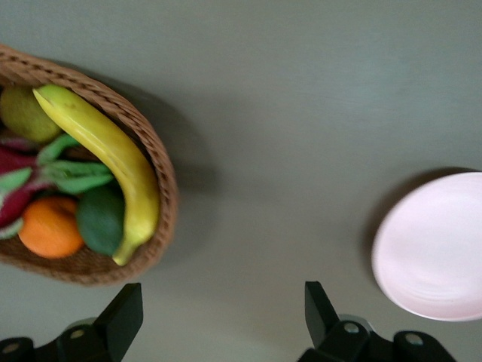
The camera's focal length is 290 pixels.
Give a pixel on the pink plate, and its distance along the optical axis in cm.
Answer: <437, 249>, 36 cm
